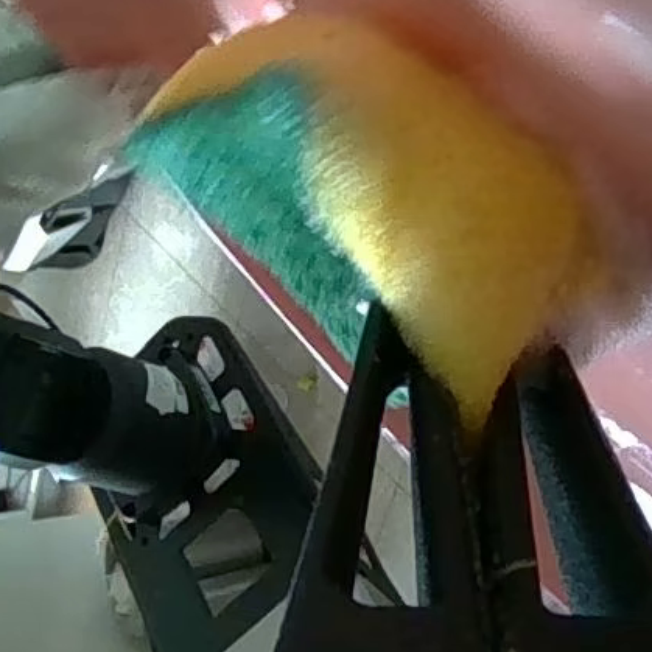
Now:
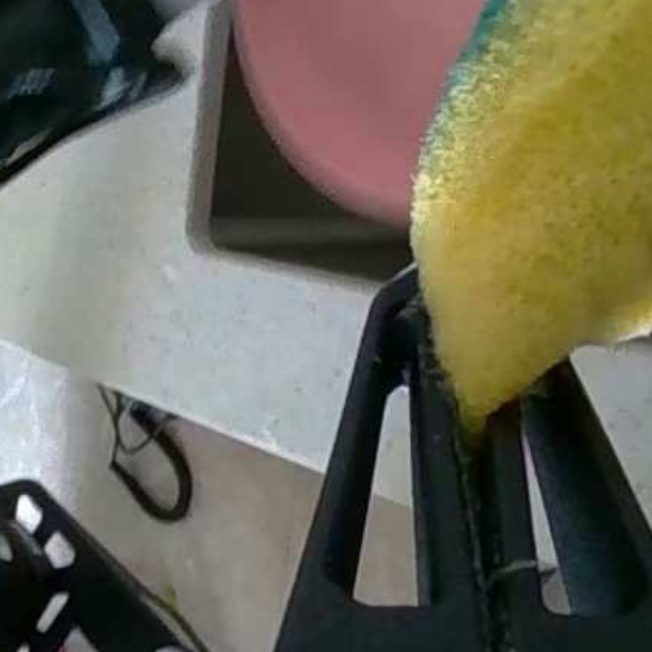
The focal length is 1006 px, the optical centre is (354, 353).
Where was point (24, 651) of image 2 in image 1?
[185, 506]
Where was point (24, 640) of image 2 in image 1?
[187, 496]
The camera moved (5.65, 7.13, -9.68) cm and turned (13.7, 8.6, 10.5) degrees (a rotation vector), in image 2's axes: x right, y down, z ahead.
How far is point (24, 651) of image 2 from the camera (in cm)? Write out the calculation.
In image 1: (185, 506)
Lens distortion: small
Without the rotation = (185, 506) rotated by (-13.7, -8.6, -10.5) degrees = (64, 824)
Shift in y = 824 - 651 = 173 px
Pixels from centre = 824 - 353 = 471 px
Depth = (focal length * move down - pixels from centre * move ahead) / shift = (1006 * 7.13 - 471 * (-9.68)) / 173 = (7172.78 - (-4559.28)) / 173 = 11732.06 / 173 = 67.8 cm
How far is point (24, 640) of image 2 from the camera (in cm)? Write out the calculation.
In image 1: (187, 496)
Lens distortion: small
Without the rotation = (187, 496) rotated by (-13.7, -8.6, -10.5) degrees = (65, 812)
Shift in y = 812 - 640 = 172 px
Pixels from centre = 812 - 353 = 459 px
Depth = (focal length * move down - pixels from centre * move ahead) / shift = (1006 * 7.13 - 459 * (-9.68)) / 172 = (7172.78 - (-4443.12)) / 172 = 11615.9 / 172 = 67.5 cm
